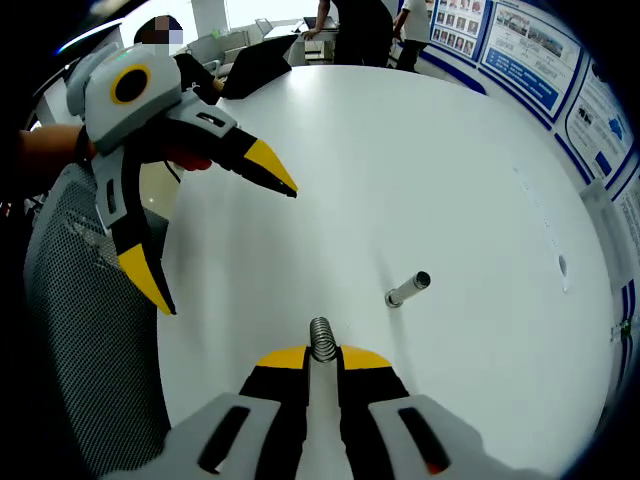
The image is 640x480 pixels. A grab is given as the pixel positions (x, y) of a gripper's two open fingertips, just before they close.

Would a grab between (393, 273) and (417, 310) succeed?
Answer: Yes

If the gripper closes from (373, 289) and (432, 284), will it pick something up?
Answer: Yes

